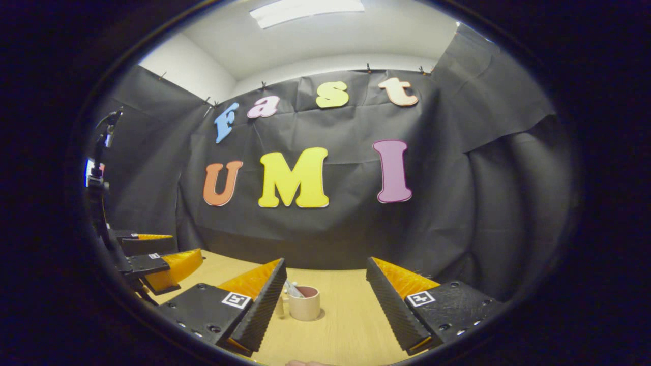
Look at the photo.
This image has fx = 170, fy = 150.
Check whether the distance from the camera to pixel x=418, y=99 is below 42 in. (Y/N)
Y
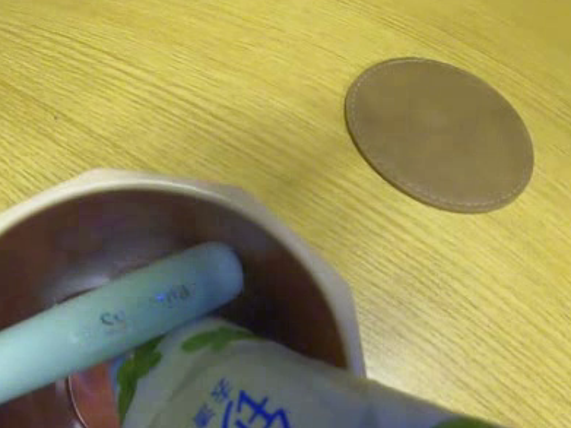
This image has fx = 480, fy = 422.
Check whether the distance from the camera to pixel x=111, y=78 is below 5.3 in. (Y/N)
N
